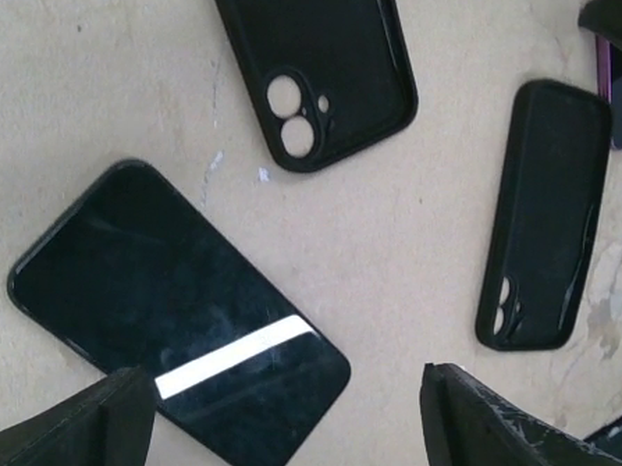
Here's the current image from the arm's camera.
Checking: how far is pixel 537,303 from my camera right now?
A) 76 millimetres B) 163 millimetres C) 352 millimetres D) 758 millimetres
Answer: C
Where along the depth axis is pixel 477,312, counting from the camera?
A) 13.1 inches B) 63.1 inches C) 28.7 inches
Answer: A
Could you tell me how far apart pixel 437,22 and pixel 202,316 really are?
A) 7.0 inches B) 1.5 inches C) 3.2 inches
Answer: A
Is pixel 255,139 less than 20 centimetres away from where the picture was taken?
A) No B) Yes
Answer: A
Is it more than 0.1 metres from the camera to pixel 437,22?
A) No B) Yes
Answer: B
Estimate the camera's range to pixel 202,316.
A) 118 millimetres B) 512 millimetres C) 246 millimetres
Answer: C
